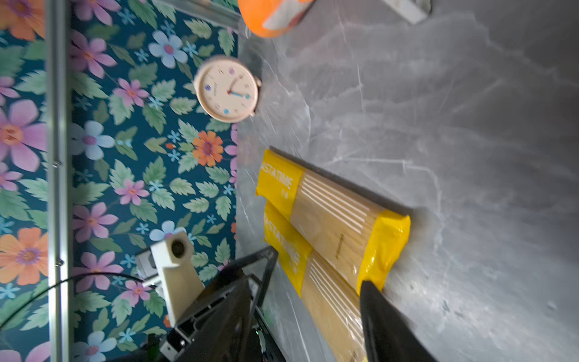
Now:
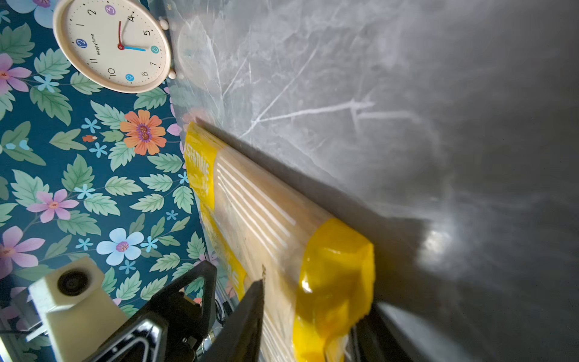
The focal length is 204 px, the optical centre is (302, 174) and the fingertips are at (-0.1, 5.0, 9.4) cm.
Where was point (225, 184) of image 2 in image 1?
[312, 191]
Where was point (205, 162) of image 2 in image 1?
[288, 177]
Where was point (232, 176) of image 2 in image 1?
[320, 187]
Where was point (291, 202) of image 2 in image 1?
[365, 201]
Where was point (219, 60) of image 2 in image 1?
[314, 120]
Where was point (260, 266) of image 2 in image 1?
[337, 237]
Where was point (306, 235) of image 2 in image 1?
[375, 215]
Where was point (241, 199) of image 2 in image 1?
[328, 200]
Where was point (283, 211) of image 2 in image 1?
[362, 205]
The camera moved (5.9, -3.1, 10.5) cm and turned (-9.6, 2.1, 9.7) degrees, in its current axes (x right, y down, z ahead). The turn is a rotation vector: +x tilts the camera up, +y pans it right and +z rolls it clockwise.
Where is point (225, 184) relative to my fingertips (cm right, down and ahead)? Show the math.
Same point in image 1: (312, 191)
Lens distortion: small
With the camera's turn undone = (312, 191) rotated by (9.6, -2.1, -9.7) degrees = (304, 156)
Parallax in x = 304 - 225 = 79 px
Pixels from centre = 304 - 302 = 2 px
Depth = (focal length · move right - pixels from centre · move ahead) / parallax = (204 · 5.9 - 2 · 10.5) / 79 = (1203.6 - 21) / 79 = 1182.6 / 79 = 15.0 cm
Right of the camera = (x - centre x) · depth / focal length = (225 - 302) · 15.0 / 204 = -5.7 cm
Down from the camera = (y - centre y) · depth / focal length = (184 - 174) · 15.0 / 204 = 0.7 cm
From the fingertips = (right, down, depth) - fingertips = (-5.7, 0.7, 15.0) - (-0.1, 5.0, 9.4) = (-5.6, -4.3, 5.6) cm
Would closing now pinch that exact spot? no
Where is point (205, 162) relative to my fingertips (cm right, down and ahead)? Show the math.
Same point in image 1: (288, 177)
Lens distortion: small
With the camera's turn undone = (288, 177) rotated by (9.6, -2.1, -9.7) degrees = (278, 146)
Parallax in x = 278 - 205 = 73 px
Pixels from centre = 278 - 302 = -24 px
Depth = (focal length · move right - pixels from centre · move ahead) / parallax = (204 · 5.9 - (-24) · 10.5) / 73 = (1203.6 - (-252)) / 73 = 1455.6 / 73 = 19.9 cm
Right of the camera ≈ -9.6 cm
Down from the camera ≈ -1.1 cm
From the fingertips = (right, down, depth) - fingertips = (-9.6, -1.1, 19.9) - (-0.1, 5.0, 9.4) = (-9.5, -6.1, 10.5) cm
Would closing now pinch that exact spot? no
